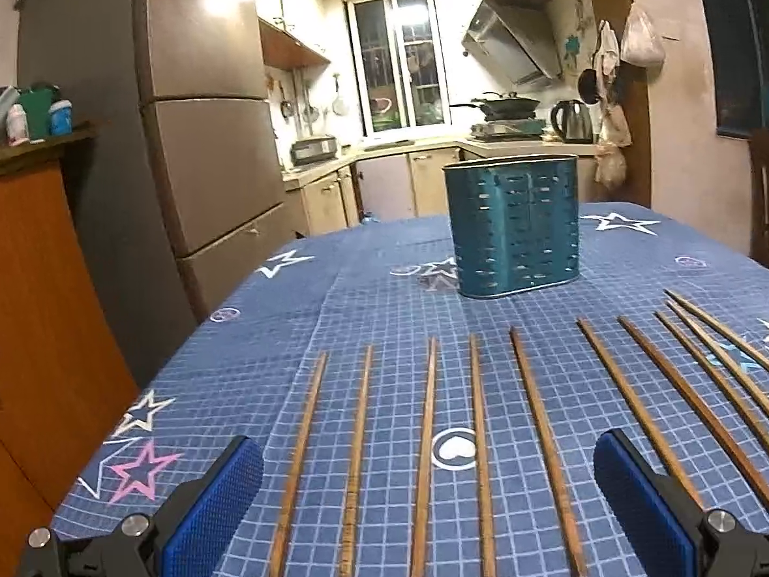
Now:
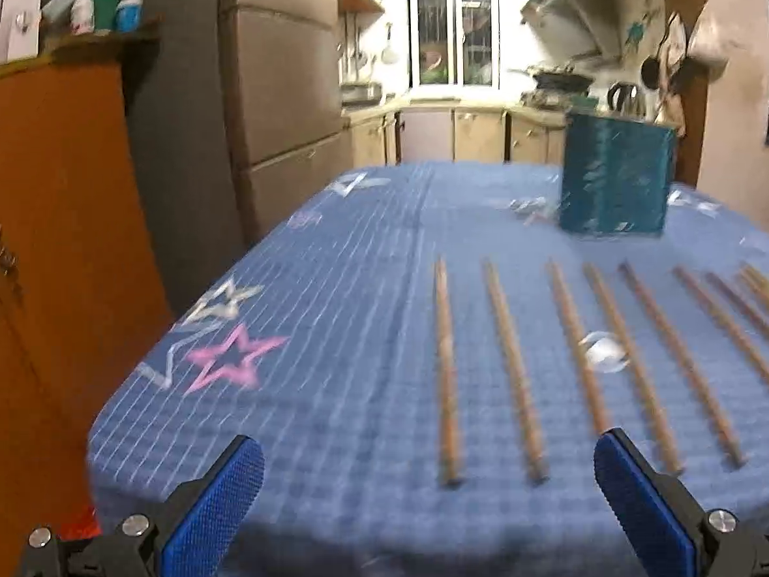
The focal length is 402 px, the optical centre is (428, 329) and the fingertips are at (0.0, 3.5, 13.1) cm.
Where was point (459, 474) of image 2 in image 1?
out of view
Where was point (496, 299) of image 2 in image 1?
[360, 397]
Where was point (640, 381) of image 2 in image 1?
[482, 483]
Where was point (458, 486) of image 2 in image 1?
out of view
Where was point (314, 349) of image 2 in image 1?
[200, 463]
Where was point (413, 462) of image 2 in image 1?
[246, 575]
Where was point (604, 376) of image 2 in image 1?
[449, 477]
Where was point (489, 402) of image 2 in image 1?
[321, 517]
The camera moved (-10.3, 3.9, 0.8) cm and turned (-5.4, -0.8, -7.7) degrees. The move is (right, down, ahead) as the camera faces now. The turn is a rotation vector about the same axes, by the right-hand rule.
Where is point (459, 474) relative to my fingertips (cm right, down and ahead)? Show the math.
Match in image 1: out of view, so can't triangulate
Depth ≈ 17.0 cm
Right of the camera ≈ 1.4 cm
Down from the camera ≈ 6.5 cm
Offset = (right, down, depth) − fingertips = (1.4, 6.5, 17.0) − (0.0, 3.5, 13.1) = (1.4, 3.0, 3.9) cm
Between the fingers? no
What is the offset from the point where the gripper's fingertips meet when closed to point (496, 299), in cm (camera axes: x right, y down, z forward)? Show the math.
Match in image 1: (360, 397)
Lens distortion: small
Corrected for the turn = (360, 397) rotated by (5.4, 0.8, 7.7) degrees = (361, 349)
Shift in x = 361 − 496 = -135 px
Pixels from centre = 361 − 428 = -67 px
Depth = (focal length × move right − pixels from centre × move ahead) / shift = (402 × (-10.3) − (-67) × 0.8) / (-135) = (-4140.6 − (-53.6)) / (-135) = -4087 / (-135) = 30.3 cm
Right of the camera = (x − centre x) × depth / focal length = (496 − 428) × 30.3 / 402 = 5.1 cm
Down from the camera = (y − centre y) × depth / focal length = (299 − 329) × 30.3 / 402 = -2.3 cm
Offset = (right, down, depth) − fingertips = (5.1, -2.3, 30.3) − (0.0, 3.5, 13.1) = (5.1, -5.8, 17.2) cm
Between the fingers? no
